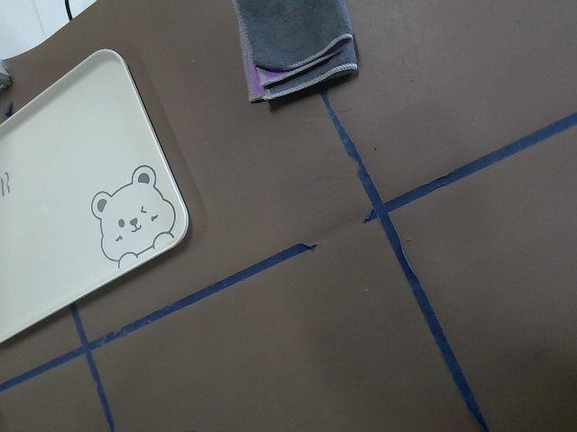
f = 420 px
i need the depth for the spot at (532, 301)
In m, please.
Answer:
Roughly 0.360 meters
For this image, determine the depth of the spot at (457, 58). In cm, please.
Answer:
Roughly 38.9 centimeters
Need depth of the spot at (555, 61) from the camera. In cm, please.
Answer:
Roughly 36.3 centimeters
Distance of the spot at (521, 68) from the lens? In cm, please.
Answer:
Roughly 37.1 centimeters
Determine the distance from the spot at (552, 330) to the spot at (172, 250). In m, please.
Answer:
Roughly 0.384 meters
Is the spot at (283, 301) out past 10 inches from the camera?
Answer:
Yes
